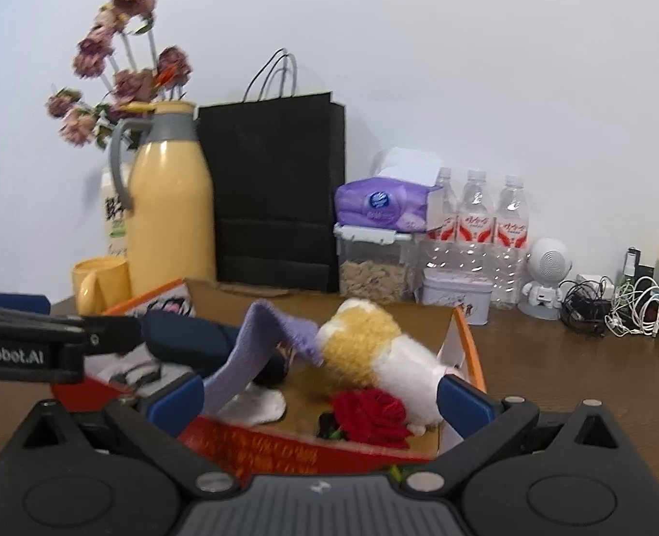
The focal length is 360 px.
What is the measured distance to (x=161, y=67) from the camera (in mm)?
462

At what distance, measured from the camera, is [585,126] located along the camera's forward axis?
49.2 centimetres

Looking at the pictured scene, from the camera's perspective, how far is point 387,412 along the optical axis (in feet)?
0.72

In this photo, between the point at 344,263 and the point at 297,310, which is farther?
the point at 344,263

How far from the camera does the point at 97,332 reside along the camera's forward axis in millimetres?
143

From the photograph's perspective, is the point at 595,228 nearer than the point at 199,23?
Yes

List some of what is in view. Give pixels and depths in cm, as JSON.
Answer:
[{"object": "plush", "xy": [369, 346], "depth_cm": 23.6}]

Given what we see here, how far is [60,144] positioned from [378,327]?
3.440 feet

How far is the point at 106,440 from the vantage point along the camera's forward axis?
7.2 cm

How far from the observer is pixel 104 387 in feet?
0.62

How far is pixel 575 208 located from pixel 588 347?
263 mm

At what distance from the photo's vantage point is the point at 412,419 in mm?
238

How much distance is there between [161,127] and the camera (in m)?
0.44

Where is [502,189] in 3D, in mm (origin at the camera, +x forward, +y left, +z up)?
(553, -296, 137)

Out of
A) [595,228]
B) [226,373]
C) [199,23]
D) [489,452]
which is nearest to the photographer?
[489,452]

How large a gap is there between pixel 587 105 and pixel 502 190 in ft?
0.83

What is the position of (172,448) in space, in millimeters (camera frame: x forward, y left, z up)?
(62, 32, -37)

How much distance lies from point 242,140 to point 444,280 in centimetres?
38.4
